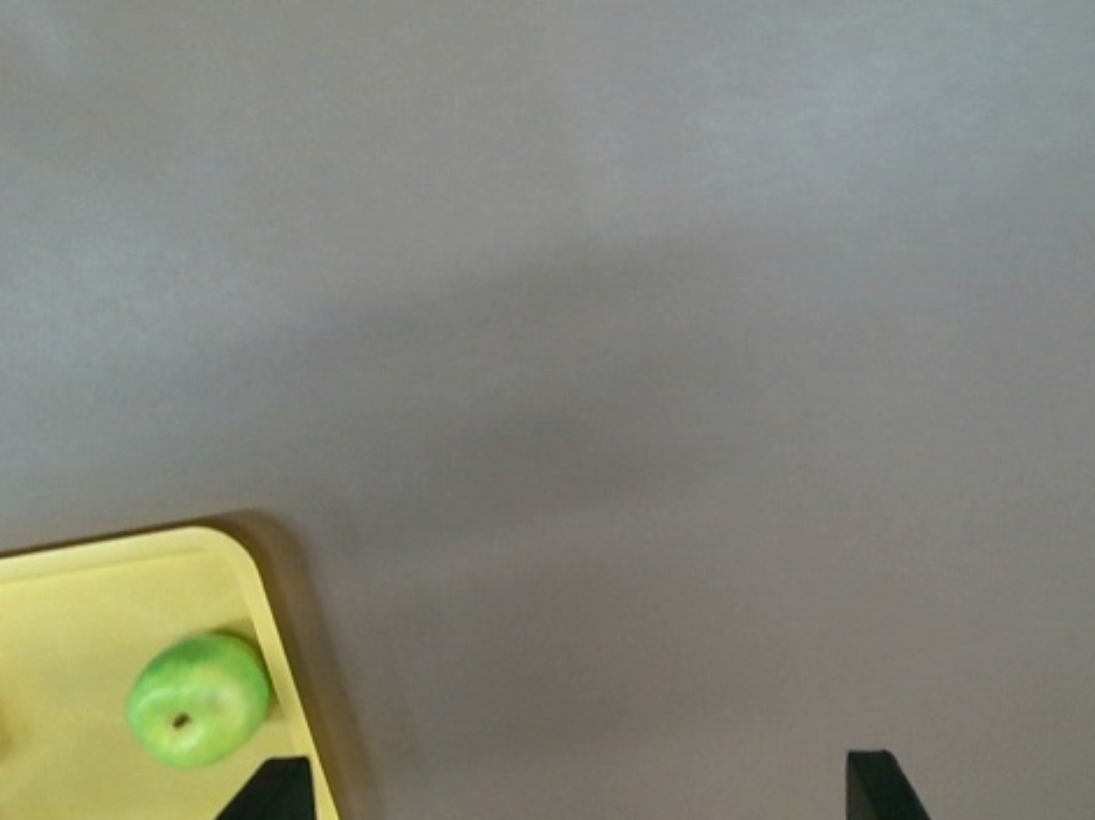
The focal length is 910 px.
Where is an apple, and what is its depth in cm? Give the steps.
Pixel: (199, 700)
Opposite edges: (167, 651), (234, 752)
Apparent size = sqrt((234 - 167)^2 + (752 - 651)^2) = 121 px
Physical size: about 7.5 cm
Distance = focal length * physical size / apparent size = 910 * 7.5 / 121 = 56.4 cm
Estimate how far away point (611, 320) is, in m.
0.533
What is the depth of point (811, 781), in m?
0.611
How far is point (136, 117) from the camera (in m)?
0.519
